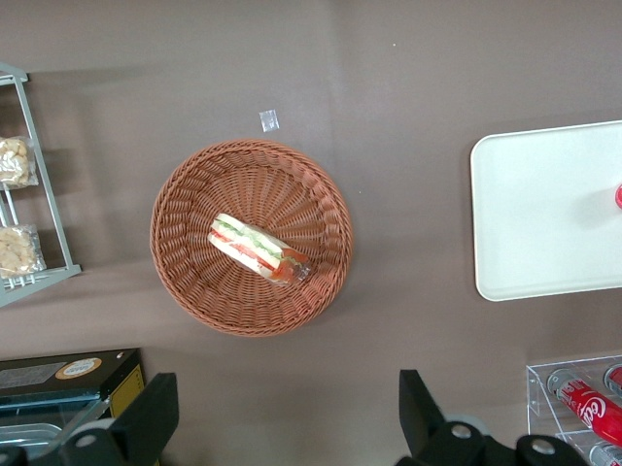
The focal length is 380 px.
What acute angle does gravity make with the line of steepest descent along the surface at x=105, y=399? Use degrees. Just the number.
1
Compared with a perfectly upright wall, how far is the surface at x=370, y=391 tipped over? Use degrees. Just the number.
90
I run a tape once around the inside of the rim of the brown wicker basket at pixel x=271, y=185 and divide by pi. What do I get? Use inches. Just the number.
11
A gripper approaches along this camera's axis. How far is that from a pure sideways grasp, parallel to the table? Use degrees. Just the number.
81
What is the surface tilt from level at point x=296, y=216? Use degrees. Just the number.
1
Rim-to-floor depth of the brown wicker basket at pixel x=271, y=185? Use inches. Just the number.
2
